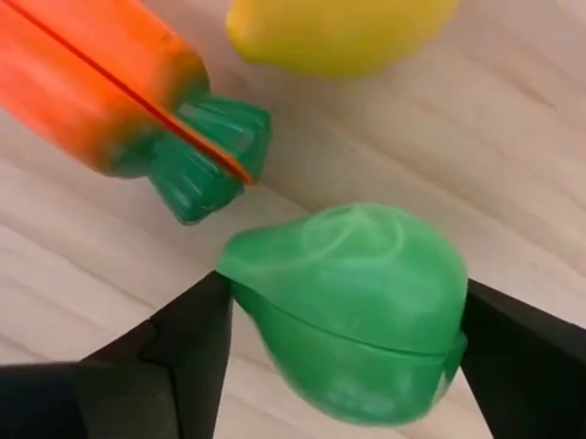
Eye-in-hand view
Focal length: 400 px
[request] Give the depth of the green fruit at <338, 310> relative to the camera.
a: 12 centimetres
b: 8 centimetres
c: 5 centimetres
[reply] b: 8 centimetres
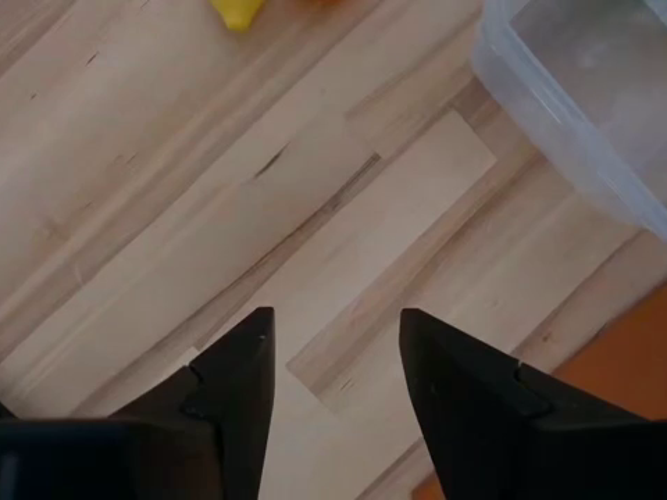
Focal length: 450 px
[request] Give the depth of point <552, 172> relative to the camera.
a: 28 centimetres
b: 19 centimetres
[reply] a: 28 centimetres
